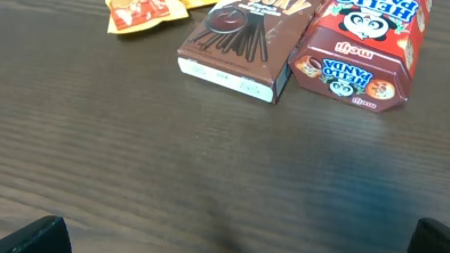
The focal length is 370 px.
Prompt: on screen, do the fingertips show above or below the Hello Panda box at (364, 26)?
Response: below

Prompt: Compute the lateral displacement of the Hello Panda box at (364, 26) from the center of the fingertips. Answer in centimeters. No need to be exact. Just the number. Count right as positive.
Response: 9

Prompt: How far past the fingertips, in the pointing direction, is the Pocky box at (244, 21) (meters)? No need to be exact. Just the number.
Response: 0.21

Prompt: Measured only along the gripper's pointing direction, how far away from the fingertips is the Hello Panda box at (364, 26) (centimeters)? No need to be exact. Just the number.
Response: 18

